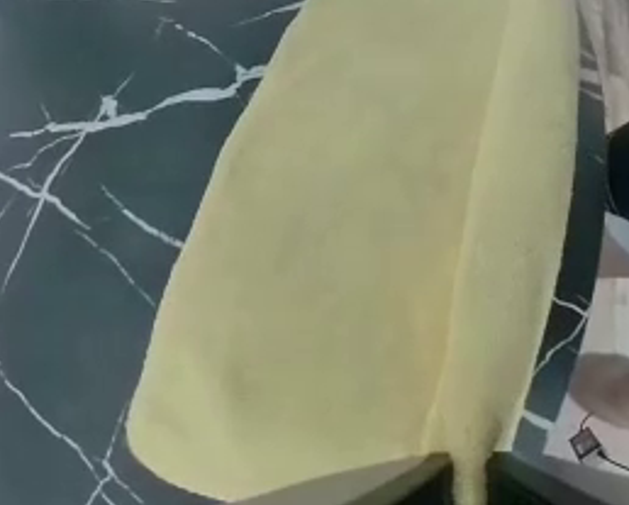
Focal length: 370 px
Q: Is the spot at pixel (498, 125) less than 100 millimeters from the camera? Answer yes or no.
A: No
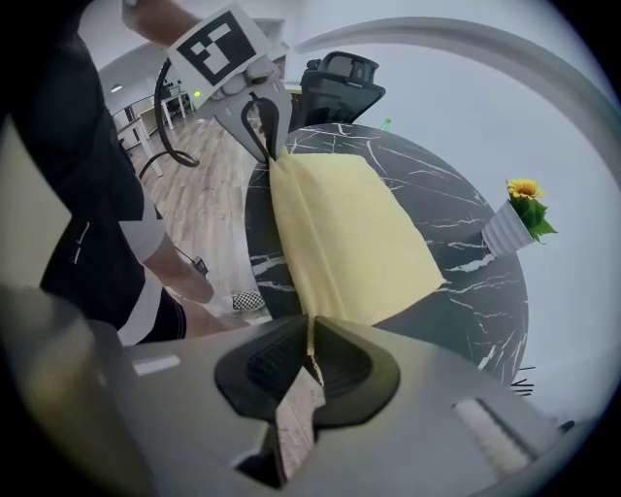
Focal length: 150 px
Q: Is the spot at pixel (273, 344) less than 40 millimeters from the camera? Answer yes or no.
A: No
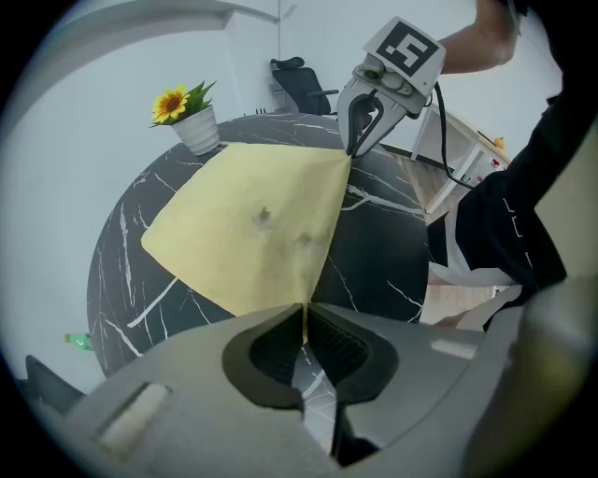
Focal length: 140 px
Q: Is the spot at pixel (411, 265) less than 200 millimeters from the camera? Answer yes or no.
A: Yes
